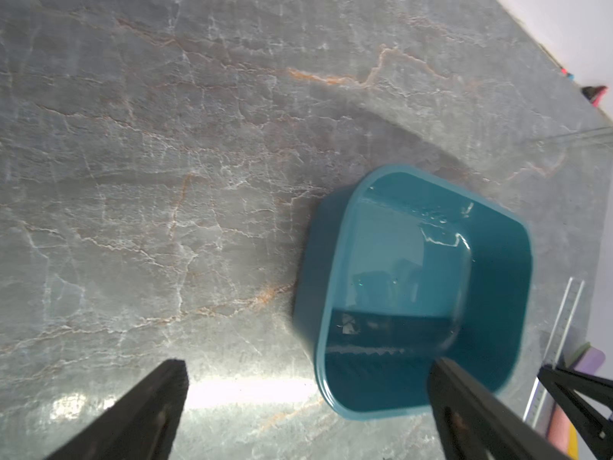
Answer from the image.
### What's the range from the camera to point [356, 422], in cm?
roughly 26.0 centimetres

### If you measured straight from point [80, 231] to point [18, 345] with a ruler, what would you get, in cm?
roughly 6.6 centimetres

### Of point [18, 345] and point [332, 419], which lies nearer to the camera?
point [18, 345]

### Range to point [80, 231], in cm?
roughly 15.1 centimetres

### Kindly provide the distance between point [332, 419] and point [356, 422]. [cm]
roughly 3.2 centimetres

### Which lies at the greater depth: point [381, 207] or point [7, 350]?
point [381, 207]

